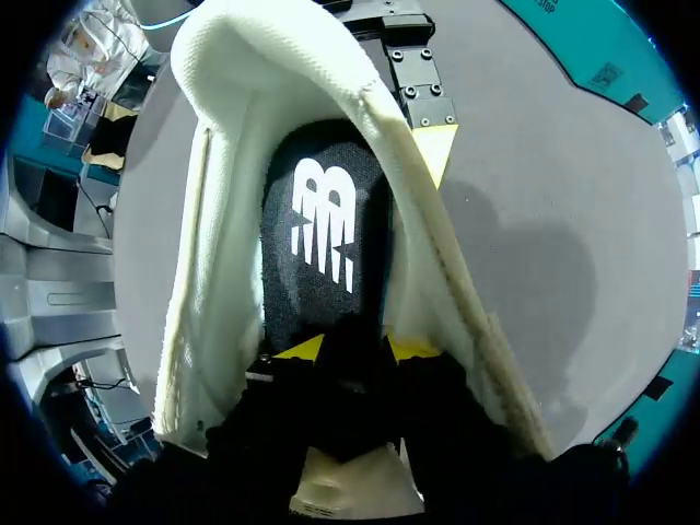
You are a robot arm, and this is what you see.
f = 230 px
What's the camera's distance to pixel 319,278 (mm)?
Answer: Roughly 111 mm.
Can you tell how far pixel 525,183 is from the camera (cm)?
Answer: I'd say 11.9 cm.
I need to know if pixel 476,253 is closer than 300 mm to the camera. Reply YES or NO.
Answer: YES.
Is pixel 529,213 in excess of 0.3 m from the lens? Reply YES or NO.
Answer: NO.
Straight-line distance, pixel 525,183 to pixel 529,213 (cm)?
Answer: Looks like 2.1 cm.
